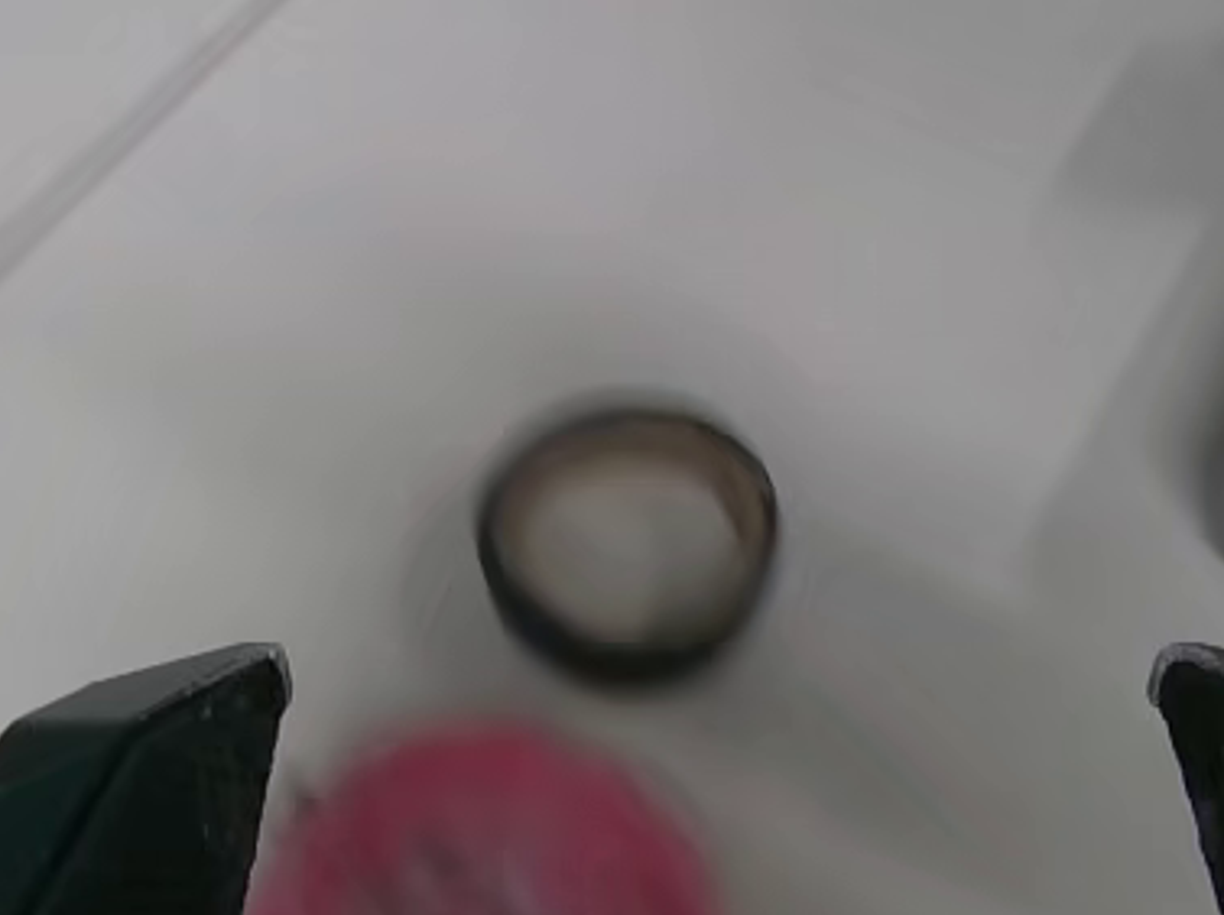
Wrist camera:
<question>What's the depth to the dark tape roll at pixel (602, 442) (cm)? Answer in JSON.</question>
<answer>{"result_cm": 19.0}</answer>
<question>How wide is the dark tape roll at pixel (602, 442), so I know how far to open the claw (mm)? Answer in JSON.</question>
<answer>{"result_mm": 42}</answer>
